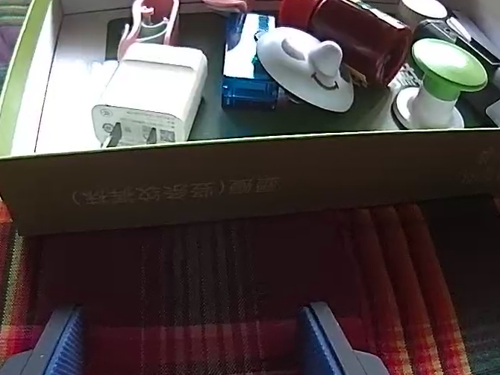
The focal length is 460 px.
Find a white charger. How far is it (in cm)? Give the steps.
Pixel: (151, 95)
Opposite edges: (101, 95), (201, 95)
Size in the image = 201 - 101 = 100 px
Actual size ≈ 3.5 cm
Distance from the camera = focal length * actual size / size in the image = 460 * 3.5 / 100 = 16.1 cm
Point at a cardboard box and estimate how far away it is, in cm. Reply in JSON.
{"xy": [296, 160], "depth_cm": 12.5}
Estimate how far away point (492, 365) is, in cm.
11.1
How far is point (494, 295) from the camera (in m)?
0.13
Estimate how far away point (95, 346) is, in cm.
12.1
